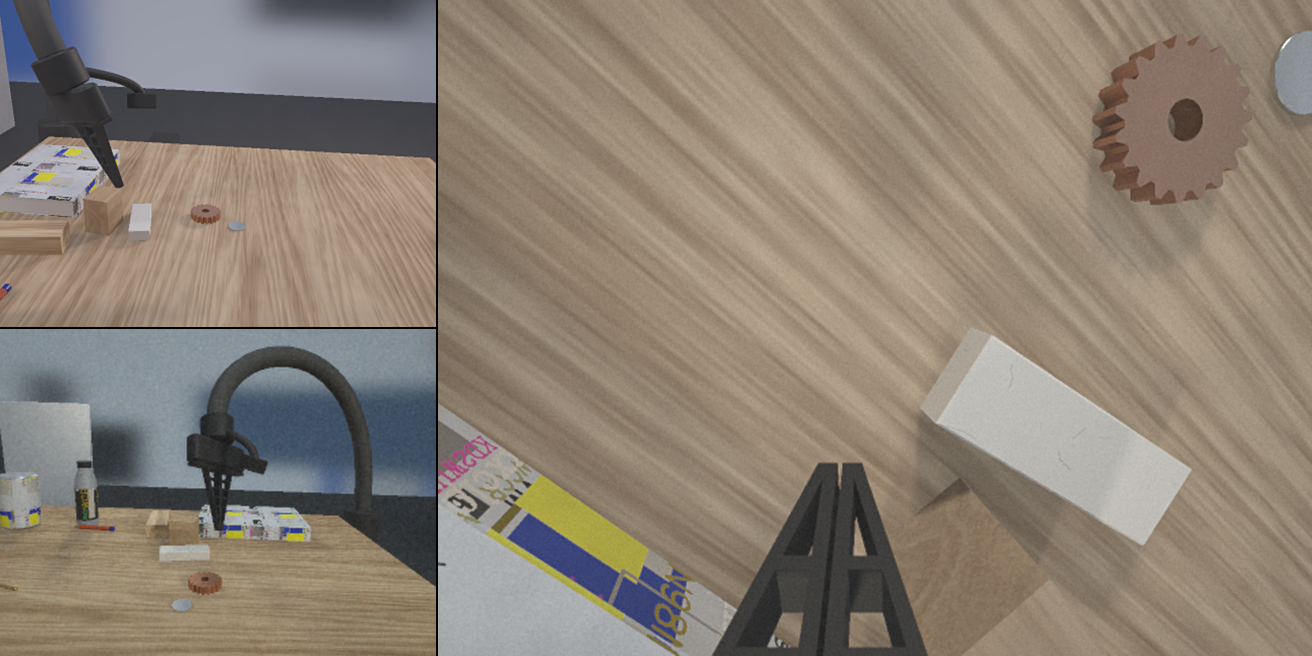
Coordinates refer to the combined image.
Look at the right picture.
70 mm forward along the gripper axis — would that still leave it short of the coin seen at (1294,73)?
yes
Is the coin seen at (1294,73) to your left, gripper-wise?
no
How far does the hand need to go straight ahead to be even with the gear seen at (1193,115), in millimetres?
77 mm
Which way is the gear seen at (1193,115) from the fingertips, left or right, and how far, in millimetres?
right: 101 mm
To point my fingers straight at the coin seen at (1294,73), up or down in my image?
up
